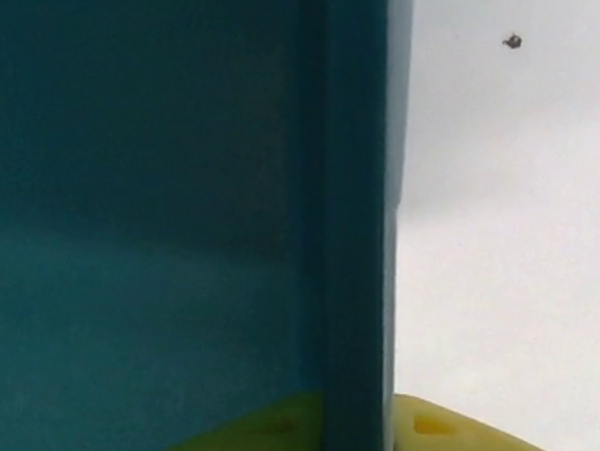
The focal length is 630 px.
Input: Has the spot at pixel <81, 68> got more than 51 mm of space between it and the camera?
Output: Yes.
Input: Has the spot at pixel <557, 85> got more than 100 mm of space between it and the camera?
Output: Yes.
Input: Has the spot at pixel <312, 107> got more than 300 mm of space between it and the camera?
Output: No.
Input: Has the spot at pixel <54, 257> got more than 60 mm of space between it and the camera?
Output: Yes.
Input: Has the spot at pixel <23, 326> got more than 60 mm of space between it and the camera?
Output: Yes.
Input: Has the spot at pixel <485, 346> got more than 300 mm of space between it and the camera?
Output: No.
